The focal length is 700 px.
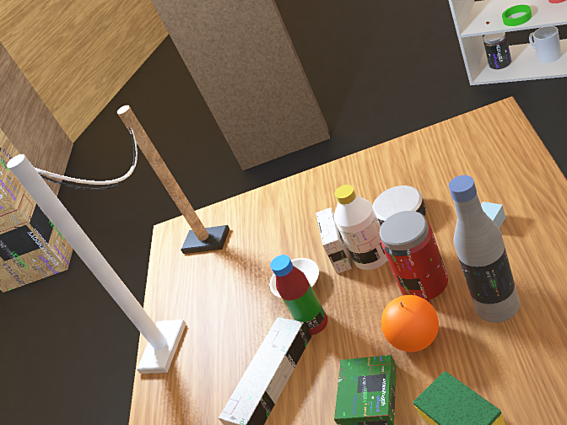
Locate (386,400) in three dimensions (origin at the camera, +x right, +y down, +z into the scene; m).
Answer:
(0.133, 0.242, 0.901)

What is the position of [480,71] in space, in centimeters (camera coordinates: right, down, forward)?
(71.4, -51.2, 254.0)

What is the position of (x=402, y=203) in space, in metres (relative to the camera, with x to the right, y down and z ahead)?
(0.195, -0.015, 1.154)

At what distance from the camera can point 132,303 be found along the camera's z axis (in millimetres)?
1084

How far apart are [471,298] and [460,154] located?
1.090ft

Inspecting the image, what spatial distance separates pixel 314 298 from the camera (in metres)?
1.037

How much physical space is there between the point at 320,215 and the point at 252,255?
170 mm

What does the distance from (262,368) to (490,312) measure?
32.7 cm

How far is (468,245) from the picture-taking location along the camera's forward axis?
0.874m

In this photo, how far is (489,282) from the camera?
0.906 metres

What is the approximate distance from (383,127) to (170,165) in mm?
919

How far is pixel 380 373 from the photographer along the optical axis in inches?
36.78

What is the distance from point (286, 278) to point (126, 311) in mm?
272

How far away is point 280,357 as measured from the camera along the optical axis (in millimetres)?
1009

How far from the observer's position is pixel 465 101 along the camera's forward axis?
8.063 ft

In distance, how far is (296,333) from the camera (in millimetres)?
1030

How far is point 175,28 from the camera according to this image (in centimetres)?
229.4

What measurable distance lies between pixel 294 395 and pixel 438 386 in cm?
21.6

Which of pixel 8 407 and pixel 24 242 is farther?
pixel 24 242
